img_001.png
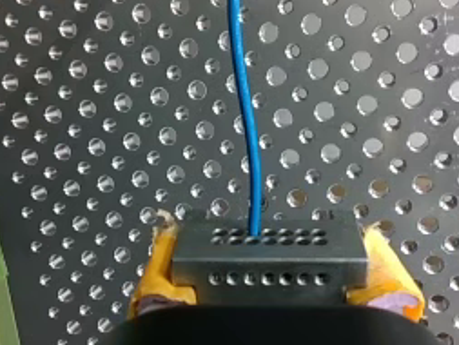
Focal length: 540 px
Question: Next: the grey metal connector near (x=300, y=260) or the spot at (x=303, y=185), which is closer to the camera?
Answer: The grey metal connector near (x=300, y=260)

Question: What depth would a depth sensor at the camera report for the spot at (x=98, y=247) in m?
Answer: 0.303 metres

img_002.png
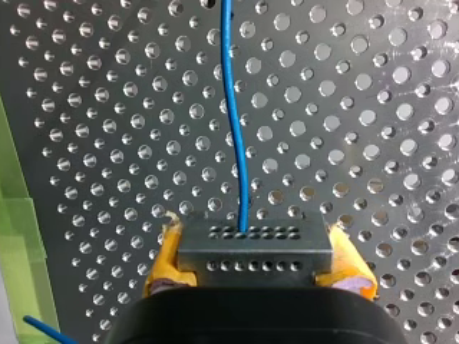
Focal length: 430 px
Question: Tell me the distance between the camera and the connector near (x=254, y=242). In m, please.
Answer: 0.114 metres

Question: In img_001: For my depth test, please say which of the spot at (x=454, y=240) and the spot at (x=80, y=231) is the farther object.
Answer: The spot at (x=80, y=231)

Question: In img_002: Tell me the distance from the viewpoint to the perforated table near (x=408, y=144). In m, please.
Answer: 0.241 metres

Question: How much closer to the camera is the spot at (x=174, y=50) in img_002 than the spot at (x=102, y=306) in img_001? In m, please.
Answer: 0.047 metres

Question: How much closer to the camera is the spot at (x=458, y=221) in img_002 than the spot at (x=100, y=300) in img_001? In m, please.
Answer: 0.067 metres

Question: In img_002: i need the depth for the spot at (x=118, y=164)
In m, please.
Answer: 0.289 metres

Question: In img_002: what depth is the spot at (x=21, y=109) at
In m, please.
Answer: 0.298 metres

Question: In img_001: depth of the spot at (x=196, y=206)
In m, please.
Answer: 0.283 metres

